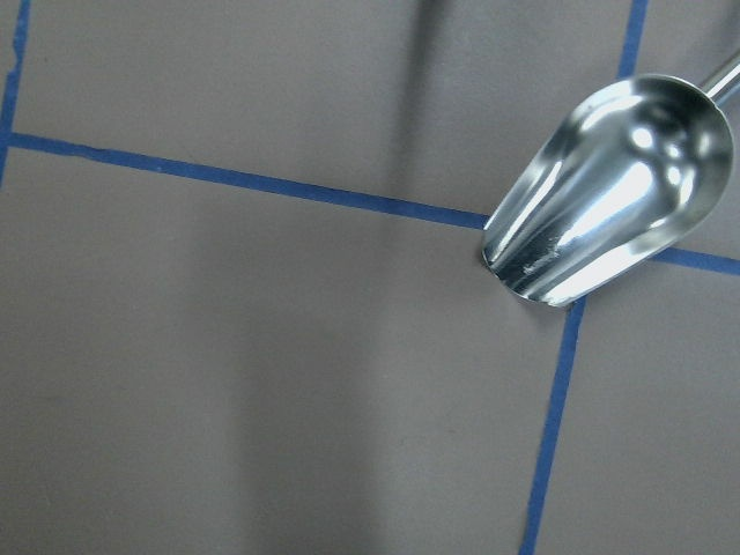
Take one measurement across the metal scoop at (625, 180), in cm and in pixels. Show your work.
Physical size ≈ 9.5 cm
Endpoints: (581, 104), (664, 247)
Apparent size = √((664 − 581)² + (247 − 104)²) = 165 px
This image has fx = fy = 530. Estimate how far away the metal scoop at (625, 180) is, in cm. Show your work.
Distance = focal length × physical size / apparent size = 530 × 9.5 / 165 = 30.5 cm
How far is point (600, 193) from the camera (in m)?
0.320
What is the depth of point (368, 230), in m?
0.352
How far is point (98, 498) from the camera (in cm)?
36.7
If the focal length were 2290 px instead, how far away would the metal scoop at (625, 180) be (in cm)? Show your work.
Distance = focal length × physical size / apparent size = 2290 × 9.5 / 165 = 131.8 cm
